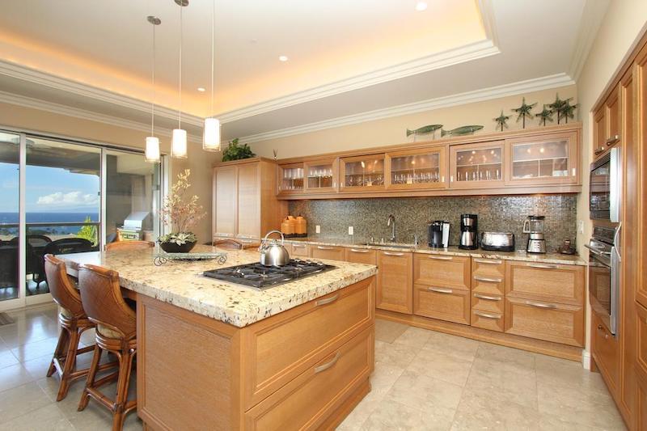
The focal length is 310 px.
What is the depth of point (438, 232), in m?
3.543
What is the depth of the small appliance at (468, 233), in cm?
337.3
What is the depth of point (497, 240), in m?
3.186
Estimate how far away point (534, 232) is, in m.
3.100
